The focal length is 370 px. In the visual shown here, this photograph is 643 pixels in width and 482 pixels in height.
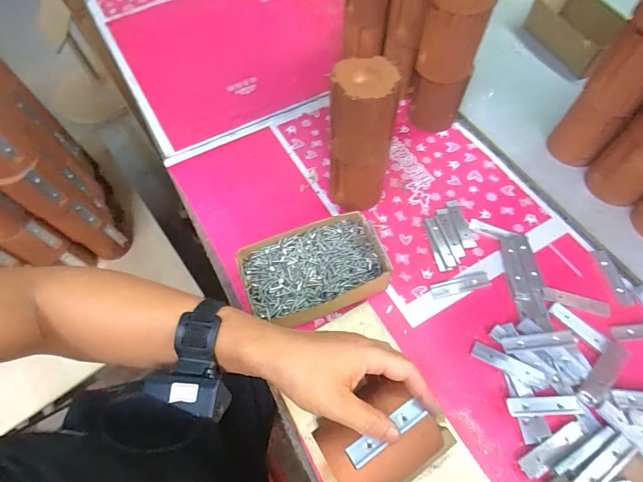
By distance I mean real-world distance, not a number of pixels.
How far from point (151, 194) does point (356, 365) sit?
1239mm

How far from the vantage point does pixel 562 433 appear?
386 millimetres

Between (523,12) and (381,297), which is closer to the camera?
(381,297)

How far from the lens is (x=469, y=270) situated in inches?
19.12

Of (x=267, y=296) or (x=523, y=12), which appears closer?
(x=267, y=296)

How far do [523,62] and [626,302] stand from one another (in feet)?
1.504

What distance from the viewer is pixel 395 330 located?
45.5cm

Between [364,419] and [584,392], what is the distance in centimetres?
26.7

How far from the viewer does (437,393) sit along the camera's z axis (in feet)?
1.381

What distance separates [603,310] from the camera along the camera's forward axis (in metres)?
0.456

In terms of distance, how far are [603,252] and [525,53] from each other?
0.416 metres

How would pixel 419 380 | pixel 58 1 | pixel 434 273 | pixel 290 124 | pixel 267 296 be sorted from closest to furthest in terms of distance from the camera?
pixel 419 380
pixel 267 296
pixel 434 273
pixel 290 124
pixel 58 1

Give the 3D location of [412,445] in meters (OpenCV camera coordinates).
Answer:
(0.081, 0.181, 0.327)

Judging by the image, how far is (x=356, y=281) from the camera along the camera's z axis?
1.478ft

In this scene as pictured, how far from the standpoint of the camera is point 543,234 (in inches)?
20.02

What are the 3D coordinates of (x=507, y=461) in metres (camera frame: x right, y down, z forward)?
(0.194, 0.230, 0.383)

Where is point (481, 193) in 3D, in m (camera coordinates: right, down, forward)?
(0.239, -0.072, 0.549)

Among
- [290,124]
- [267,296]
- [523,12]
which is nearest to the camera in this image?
[267,296]

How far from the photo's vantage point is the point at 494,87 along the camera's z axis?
0.645 meters

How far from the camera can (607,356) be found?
0.418 m

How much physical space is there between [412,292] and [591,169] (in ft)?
1.058

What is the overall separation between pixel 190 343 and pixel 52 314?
127 mm

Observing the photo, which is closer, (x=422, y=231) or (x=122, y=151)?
(x=422, y=231)
